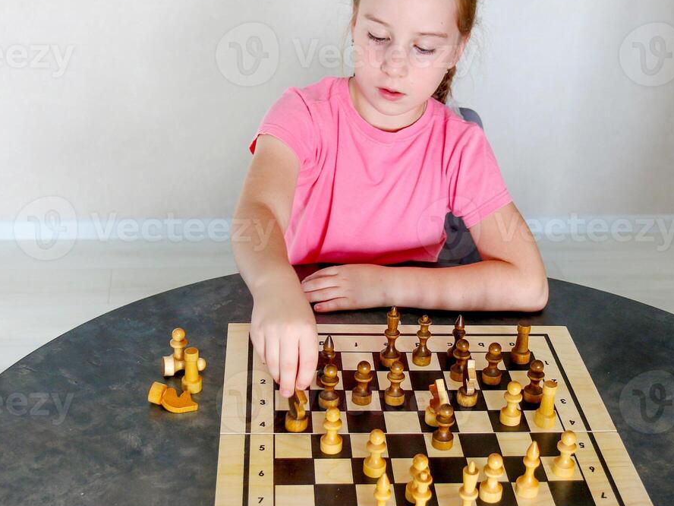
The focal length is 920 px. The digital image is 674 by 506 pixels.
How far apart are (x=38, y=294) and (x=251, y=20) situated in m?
1.17

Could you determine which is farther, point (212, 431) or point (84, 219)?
point (84, 219)

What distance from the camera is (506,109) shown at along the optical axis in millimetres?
3369

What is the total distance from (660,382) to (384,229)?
0.70 meters

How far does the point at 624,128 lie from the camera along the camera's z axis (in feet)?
11.4

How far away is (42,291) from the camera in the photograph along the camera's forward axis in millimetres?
3037

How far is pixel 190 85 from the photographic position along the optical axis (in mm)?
3216

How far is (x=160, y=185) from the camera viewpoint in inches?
132

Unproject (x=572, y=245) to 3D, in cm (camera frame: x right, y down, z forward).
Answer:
(90, -3, 356)

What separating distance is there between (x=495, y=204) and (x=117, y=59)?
1.84m

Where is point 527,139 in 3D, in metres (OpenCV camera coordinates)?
(0.70, -0.42, 3.43)

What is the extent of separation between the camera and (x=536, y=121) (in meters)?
3.41

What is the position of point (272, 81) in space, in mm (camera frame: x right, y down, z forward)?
(-226, -602, 3235)

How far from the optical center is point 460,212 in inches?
71.4

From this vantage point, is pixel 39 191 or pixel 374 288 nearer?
pixel 374 288

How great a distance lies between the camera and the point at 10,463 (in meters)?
1.13

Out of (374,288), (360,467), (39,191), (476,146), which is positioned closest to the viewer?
(360,467)

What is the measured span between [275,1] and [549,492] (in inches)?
91.9

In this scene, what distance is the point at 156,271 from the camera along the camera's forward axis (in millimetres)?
3217

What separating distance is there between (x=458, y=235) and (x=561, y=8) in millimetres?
1479

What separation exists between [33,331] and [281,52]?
1.26 meters

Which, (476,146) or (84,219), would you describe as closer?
(476,146)

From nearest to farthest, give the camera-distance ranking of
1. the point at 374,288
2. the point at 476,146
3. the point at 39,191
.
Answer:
the point at 374,288, the point at 476,146, the point at 39,191
